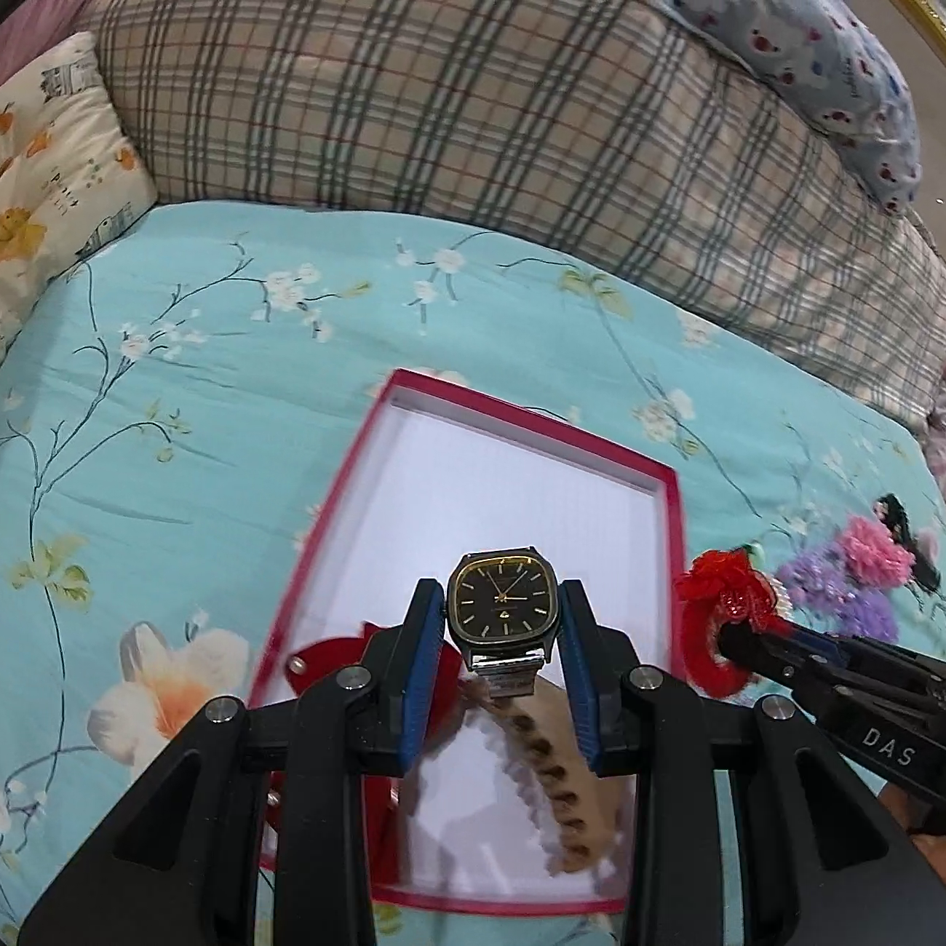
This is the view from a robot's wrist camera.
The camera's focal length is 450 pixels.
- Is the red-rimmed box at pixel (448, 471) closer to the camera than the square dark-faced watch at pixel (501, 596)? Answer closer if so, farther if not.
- farther
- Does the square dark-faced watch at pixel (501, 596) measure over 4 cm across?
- no
